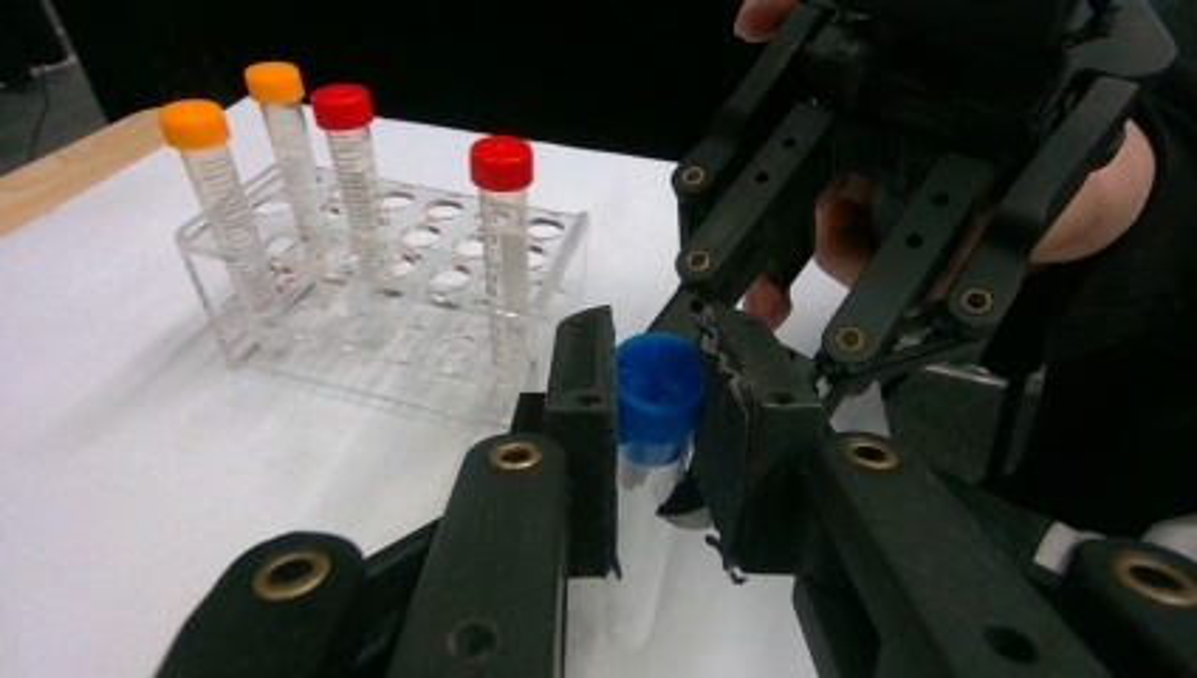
If a fog effect that thickens with distance were added to this image, which of the blue-capped tube or the red screw cap located at (501,153) would stay more clearly visible?
Answer: The blue-capped tube.
Comparing closeness to the camera, which of these claims is a mistake: the red screw cap located at (501,153) is nearer or the blue-capped tube is nearer?
Answer: The red screw cap is nearer.
Scanning the photo from top to bottom, do you reach the blue-capped tube after the red screw cap located at (501,153)?
Answer: Yes.
